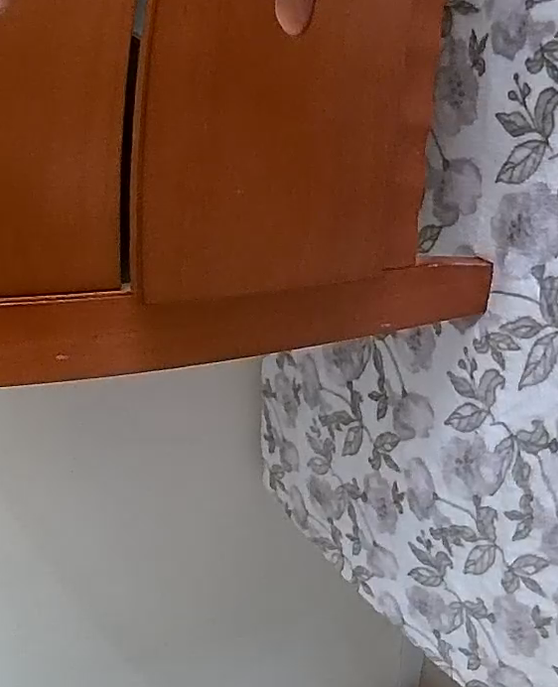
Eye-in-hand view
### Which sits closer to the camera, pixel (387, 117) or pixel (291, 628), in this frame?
pixel (387, 117)

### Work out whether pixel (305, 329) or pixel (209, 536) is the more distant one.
pixel (209, 536)

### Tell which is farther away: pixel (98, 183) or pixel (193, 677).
pixel (193, 677)

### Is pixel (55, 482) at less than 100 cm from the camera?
yep

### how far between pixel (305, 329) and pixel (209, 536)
66.6 cm

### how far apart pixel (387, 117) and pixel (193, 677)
107.7 cm

